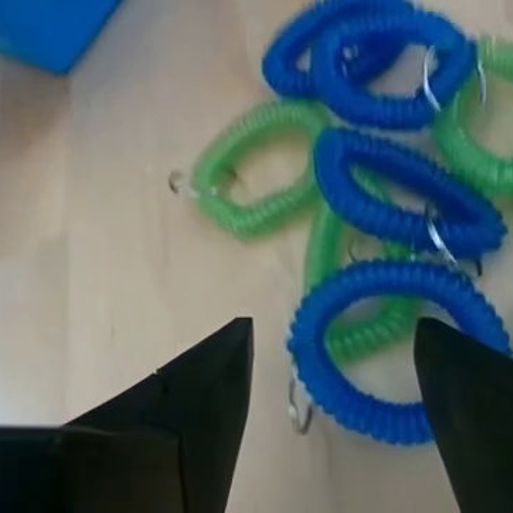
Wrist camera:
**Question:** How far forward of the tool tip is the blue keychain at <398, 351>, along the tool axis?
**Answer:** 1.9 centimeters

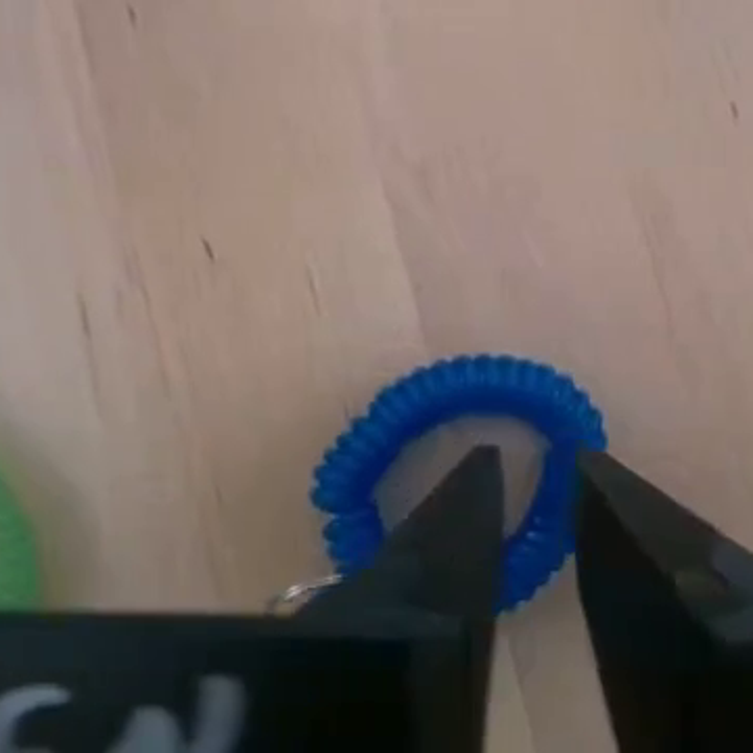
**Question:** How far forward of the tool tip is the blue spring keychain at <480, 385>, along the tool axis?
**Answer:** 1.1 centimeters

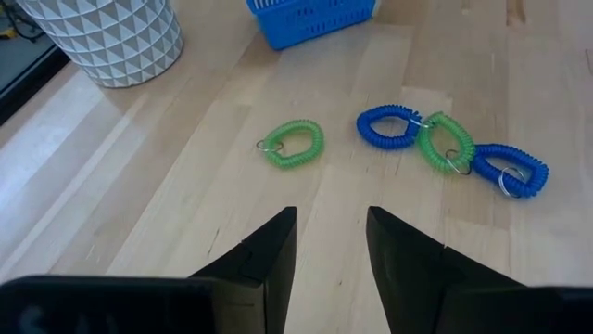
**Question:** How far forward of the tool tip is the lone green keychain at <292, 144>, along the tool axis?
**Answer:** 17.3 centimeters

